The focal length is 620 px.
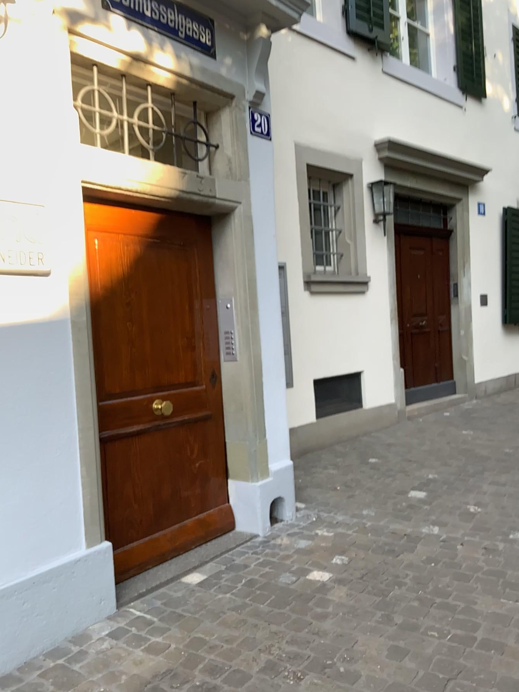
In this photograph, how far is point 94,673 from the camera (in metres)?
2.21

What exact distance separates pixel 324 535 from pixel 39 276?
1951 mm

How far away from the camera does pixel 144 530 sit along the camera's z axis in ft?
10.3

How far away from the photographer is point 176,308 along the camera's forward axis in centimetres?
336

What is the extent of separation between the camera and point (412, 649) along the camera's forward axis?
7.27ft

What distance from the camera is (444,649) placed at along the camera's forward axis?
86.9 inches

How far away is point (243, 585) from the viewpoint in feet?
9.12

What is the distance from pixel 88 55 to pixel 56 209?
798 mm

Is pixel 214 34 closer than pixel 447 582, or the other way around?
pixel 447 582

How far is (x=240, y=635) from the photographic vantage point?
7.80 ft

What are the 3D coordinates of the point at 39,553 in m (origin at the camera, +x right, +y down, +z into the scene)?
(-0.86, 0.81, 2.43)

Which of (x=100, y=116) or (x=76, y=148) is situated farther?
(x=100, y=116)

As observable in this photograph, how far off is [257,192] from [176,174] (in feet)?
1.87

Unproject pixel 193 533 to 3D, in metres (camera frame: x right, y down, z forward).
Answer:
(-0.35, 1.00, 3.33)

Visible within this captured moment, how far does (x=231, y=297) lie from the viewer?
11.5 feet

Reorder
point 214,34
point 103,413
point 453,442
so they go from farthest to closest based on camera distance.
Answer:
point 453,442 → point 214,34 → point 103,413

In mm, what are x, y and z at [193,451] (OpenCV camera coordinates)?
(-362, 580, 3429)

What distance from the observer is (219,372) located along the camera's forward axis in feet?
11.6

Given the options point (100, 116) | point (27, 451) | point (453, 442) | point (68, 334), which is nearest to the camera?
point (27, 451)

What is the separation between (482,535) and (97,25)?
3016 millimetres

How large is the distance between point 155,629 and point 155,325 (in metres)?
1.45

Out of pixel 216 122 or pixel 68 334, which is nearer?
pixel 68 334

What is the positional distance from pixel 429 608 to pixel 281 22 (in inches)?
125
